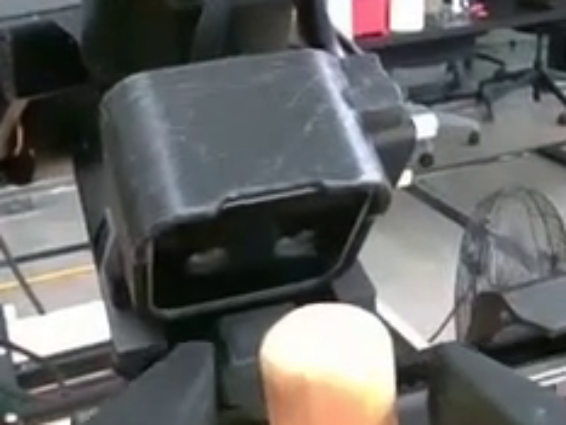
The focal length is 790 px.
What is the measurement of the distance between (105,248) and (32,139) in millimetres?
76

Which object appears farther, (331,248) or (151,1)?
(151,1)

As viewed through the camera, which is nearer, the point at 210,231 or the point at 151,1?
the point at 210,231

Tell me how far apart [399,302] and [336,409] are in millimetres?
2408

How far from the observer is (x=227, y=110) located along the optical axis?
0.466 ft

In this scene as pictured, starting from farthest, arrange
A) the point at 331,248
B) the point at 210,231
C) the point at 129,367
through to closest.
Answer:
the point at 129,367 → the point at 331,248 → the point at 210,231

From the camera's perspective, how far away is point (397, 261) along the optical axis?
106.94 inches

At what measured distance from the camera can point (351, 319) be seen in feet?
0.332

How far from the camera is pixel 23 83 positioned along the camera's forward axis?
23.7cm

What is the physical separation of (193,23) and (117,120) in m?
0.064

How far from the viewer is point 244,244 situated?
14.5cm

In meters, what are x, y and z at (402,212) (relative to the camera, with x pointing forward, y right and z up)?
(3.123, 0.466, -0.002)

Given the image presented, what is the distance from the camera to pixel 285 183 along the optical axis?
13.5cm

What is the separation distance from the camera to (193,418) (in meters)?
0.082

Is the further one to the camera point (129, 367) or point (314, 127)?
point (129, 367)

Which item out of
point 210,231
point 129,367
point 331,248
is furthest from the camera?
point 129,367

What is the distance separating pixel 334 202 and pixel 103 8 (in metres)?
0.096

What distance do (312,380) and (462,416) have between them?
1.8 centimetres

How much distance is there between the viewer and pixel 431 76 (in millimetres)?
4001

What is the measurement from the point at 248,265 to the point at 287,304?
0.027 metres

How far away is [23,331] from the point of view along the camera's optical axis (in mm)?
764

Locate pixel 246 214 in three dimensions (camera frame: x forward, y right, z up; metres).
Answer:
(0.136, -0.006, -0.001)

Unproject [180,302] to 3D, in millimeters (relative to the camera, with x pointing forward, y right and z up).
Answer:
(157, -21, -18)
